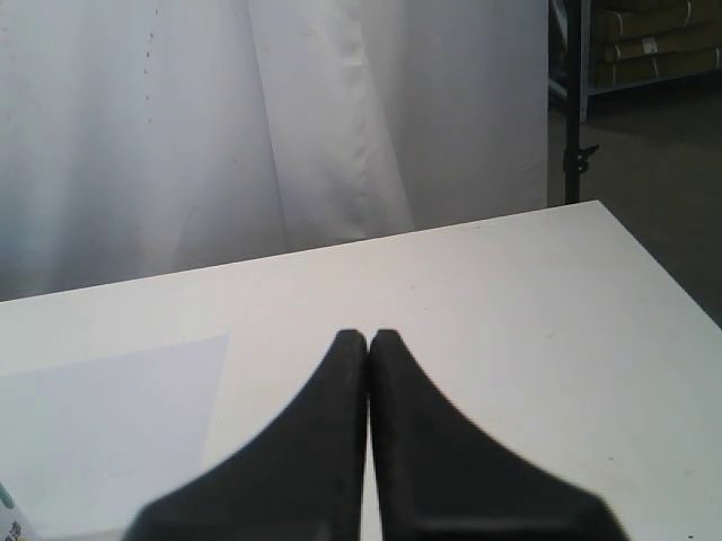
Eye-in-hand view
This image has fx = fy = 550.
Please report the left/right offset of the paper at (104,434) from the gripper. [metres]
0.208 m to the left
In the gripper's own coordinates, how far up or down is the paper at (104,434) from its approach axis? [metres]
0.231 m down
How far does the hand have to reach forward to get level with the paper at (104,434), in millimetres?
279 mm
